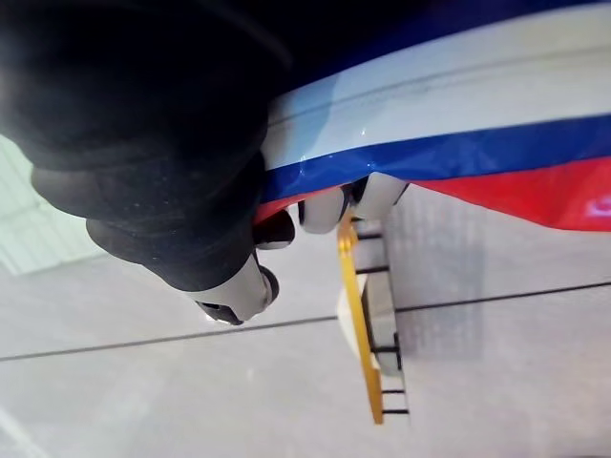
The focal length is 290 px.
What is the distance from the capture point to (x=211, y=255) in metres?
0.073

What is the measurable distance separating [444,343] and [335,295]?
0.642 ft

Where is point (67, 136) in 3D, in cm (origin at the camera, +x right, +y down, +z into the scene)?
(-3.4, -1.5, 4.2)

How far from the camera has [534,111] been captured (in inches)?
1.99

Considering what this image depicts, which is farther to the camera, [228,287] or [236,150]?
[228,287]

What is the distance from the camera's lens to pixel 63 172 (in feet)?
0.164

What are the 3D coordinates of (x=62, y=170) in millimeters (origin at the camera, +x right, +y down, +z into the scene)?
(-41, -12, 49)

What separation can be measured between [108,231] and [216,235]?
2.5 centimetres

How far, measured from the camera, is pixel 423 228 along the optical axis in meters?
0.391

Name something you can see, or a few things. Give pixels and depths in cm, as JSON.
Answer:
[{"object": "tube", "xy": [458, 124], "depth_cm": 5.5}]

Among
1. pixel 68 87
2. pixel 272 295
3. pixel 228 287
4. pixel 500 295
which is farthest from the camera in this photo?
pixel 500 295

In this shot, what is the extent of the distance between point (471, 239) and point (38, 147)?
0.435m

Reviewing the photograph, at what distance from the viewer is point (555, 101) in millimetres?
49

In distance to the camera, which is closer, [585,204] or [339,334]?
[585,204]

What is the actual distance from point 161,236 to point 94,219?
15 millimetres

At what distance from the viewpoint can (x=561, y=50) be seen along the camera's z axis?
4.4cm

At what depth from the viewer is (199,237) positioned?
0.066 metres

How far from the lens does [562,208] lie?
0.076 m
